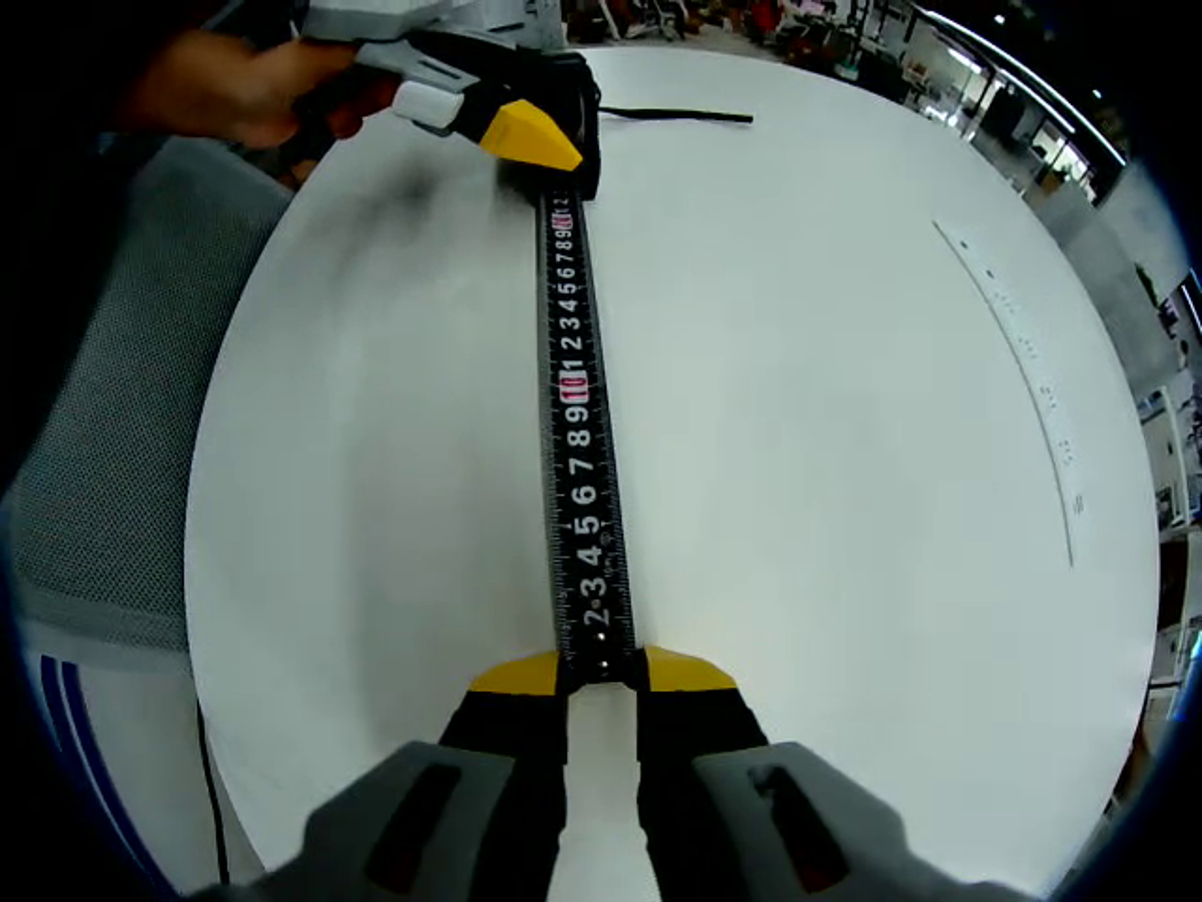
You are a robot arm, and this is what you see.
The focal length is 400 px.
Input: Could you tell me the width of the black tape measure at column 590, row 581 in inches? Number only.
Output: 0.9
